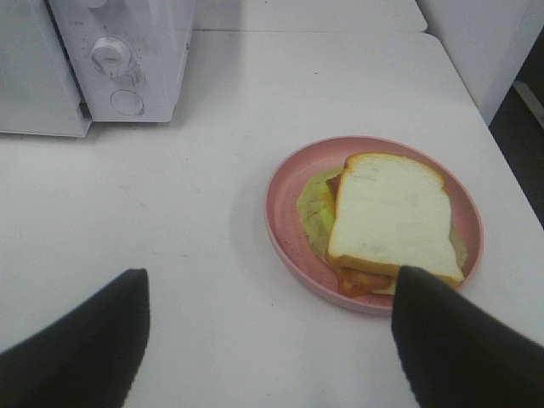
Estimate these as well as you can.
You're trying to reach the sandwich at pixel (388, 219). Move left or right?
I'd say right.
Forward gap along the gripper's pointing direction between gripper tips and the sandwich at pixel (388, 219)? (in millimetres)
Something like 238 millimeters.
